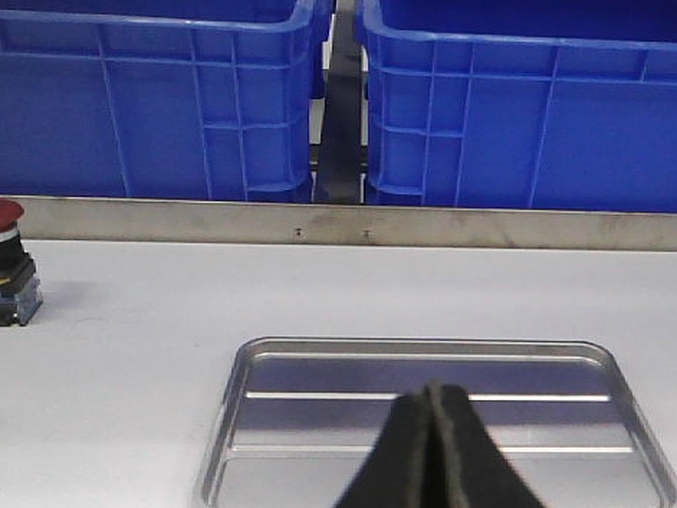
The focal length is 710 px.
### Would you say the shallow grey ribbed metal tray located at x=305, y=402 is less than 200 mm from the gripper's fingertips? Write 1 for yes and 0 for no.
0

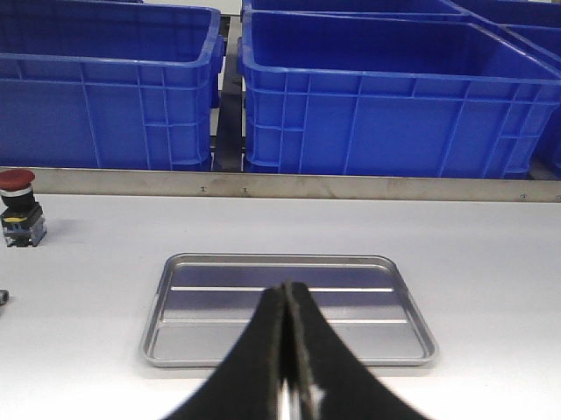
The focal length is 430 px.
### Would you say the shallow grey ribbed metal tray located at x=209, y=292 is less than 800 mm from the gripper's fingertips? Write 1 for yes and 0 for no.
1

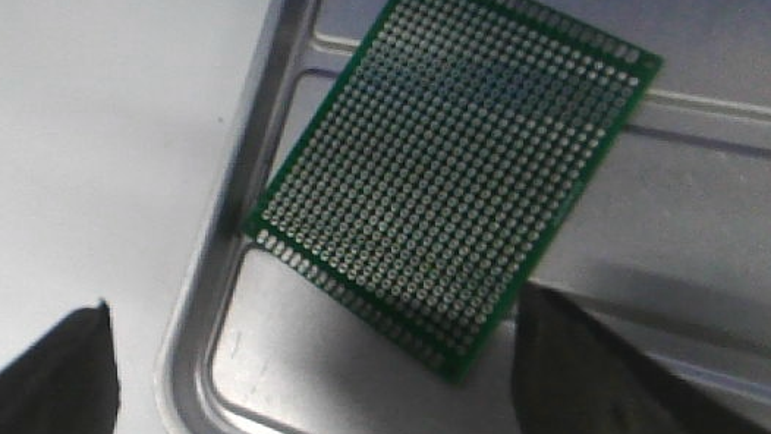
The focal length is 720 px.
### Would you say the shallow grey ribbed metal tray located at x=283, y=392 is less than 30 mm from the gripper's fingertips? Write 1 for yes and 0 for no.
0

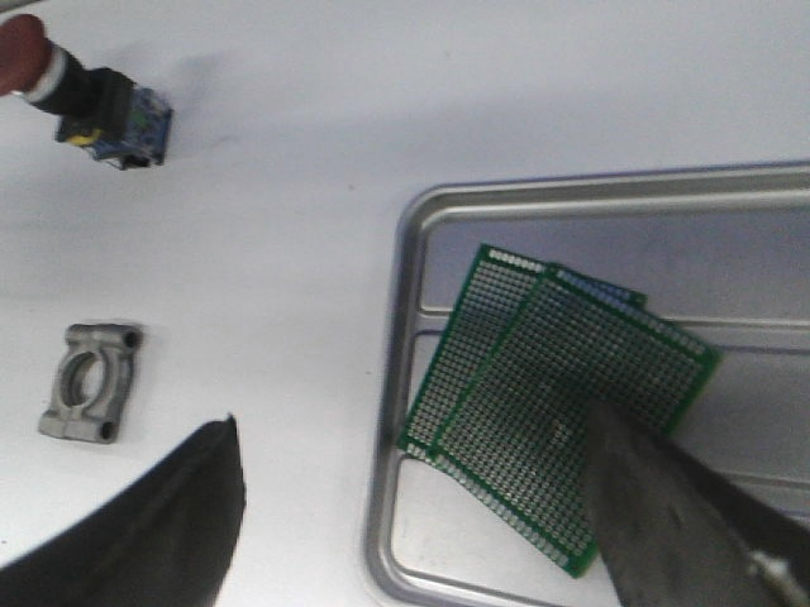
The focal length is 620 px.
### Would you say the shallow grey ribbed metal tray located at x=713, y=240 is less than 200 mm from the gripper's fingertips? Write 1 for yes and 0 for no.
1

